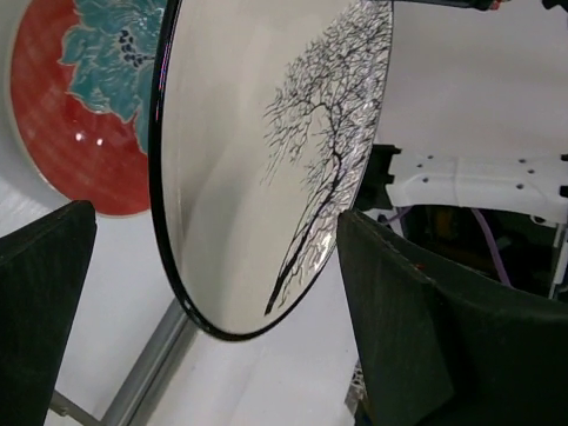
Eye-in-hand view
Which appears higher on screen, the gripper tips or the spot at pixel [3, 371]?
the gripper tips
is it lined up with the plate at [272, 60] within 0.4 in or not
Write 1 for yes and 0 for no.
0
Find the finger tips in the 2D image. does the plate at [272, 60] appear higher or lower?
higher
